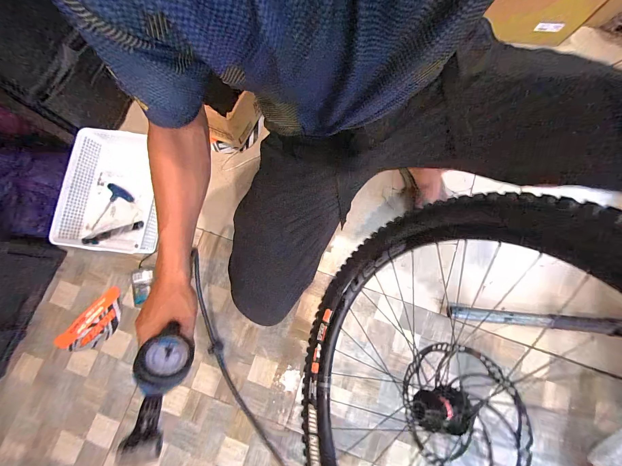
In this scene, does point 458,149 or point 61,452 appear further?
point 61,452

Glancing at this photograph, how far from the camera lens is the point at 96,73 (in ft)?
2.341

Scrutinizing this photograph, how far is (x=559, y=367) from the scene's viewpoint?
71.8 cm

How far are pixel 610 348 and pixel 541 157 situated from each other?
2.447ft

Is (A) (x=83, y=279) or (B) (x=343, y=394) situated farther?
(A) (x=83, y=279)

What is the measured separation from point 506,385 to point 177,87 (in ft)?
1.928

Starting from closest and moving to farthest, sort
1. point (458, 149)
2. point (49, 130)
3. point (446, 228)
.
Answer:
1. point (458, 149)
2. point (446, 228)
3. point (49, 130)

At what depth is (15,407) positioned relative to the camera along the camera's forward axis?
698 millimetres

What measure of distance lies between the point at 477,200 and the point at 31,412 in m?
1.158

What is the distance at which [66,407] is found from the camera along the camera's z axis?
0.693m

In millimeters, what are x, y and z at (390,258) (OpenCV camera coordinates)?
(173, 56, 581)

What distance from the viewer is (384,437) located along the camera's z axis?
0.678 metres

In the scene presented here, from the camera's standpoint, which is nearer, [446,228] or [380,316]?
[446,228]

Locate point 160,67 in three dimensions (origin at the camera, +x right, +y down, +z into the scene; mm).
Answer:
(-150, -166, 267)

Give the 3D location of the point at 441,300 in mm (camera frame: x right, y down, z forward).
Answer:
(360, 186, 738)

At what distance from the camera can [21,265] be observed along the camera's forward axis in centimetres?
71.4

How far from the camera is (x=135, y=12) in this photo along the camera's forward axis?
0.670 feet

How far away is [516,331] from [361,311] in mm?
549

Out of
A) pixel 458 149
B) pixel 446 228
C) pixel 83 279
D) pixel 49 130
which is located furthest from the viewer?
pixel 83 279

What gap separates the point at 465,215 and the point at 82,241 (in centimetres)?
97.6

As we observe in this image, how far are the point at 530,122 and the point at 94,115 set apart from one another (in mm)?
1013

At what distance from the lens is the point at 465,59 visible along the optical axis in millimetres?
368

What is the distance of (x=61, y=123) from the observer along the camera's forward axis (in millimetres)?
687
